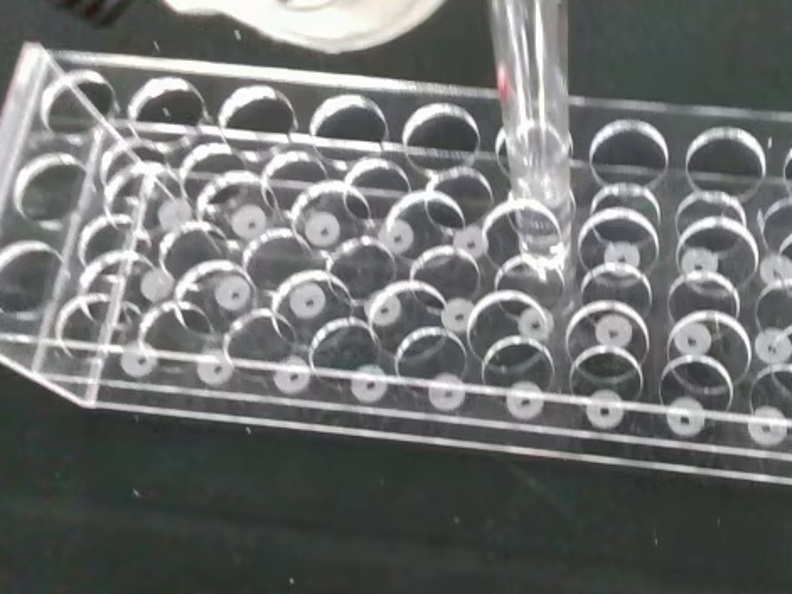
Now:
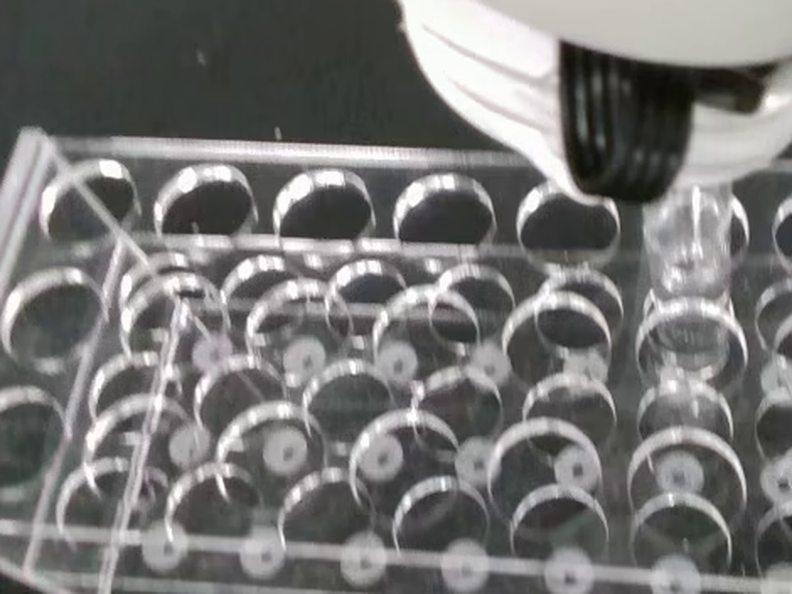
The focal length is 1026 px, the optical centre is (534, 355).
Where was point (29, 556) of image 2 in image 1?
[36, 362]
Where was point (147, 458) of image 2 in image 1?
[123, 293]
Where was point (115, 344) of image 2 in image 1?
[98, 207]
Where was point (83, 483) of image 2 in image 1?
[77, 309]
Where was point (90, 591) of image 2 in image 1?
[81, 389]
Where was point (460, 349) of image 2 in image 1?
[369, 222]
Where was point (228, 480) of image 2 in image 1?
[186, 312]
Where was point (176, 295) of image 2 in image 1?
[145, 167]
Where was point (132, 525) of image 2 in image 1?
[113, 342]
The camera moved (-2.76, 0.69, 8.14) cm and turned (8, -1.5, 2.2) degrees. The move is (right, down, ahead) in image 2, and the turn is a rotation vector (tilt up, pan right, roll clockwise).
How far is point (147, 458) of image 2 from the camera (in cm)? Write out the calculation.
Same point in image 1: (123, 293)
Lens distortion: small
Without the rotation = (123, 293) rotated by (-8, 1.5, -2.2) degrees = (154, 452)
Parallax in x = 154 - 147 = 7 px, too small to triangulate
Estimated depth ≈ 25.2 cm
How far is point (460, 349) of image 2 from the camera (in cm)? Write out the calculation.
Same point in image 1: (369, 222)
Lens distortion: small
Without the rotation = (369, 222) rotated by (-8, 1.5, -2.2) degrees = (395, 372)
Parallax in x = 395 - 460 = -65 px
Pixels from centre = 395 - 534 = -139 px
Depth = (focal length × move right - pixels from centre × move ahead) / parallax = (1026 × (-2.76) - (-139) × 8.14) / (-65) = (-2831.76 - (-1131.46)) / (-65) = -1700.3 / (-65) = 26.2 cm
